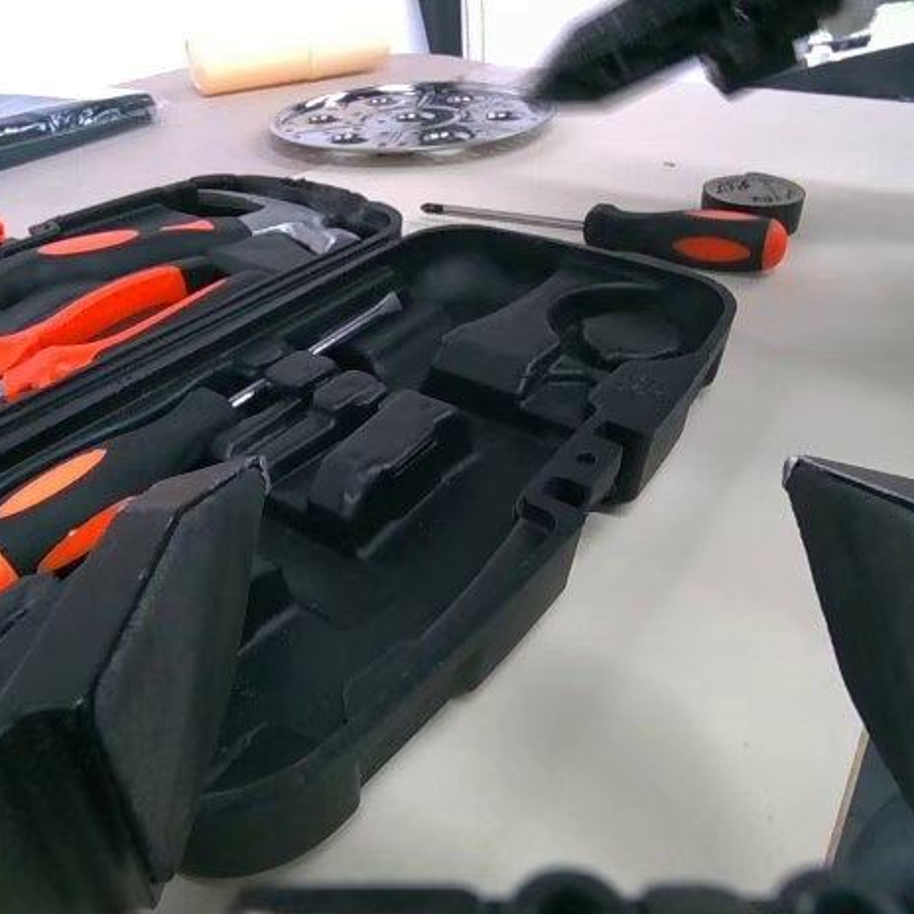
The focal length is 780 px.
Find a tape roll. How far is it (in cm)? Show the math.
Location: (755, 194)
Edge pixels: (706, 182), (802, 209)
Apparent size = √((802 - 706)² + (209 - 182)²) = 100 px
Actual size ≈ 5.2 cm
Distance from the camera = focal length · actual size / apparent size = 780 · 5.2 / 100 = 40.6 cm
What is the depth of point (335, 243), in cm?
32.7
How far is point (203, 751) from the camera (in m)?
0.08
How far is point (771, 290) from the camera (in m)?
0.33
